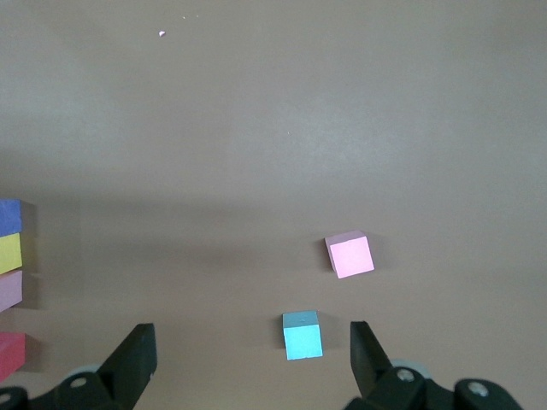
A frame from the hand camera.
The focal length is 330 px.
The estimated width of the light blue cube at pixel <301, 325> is 6.0 cm.
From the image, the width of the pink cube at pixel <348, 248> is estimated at 6.5 cm.
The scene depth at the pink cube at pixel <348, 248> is 54.5 cm.
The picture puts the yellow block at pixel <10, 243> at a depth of 57.7 cm.
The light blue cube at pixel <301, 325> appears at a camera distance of 57.5 cm.
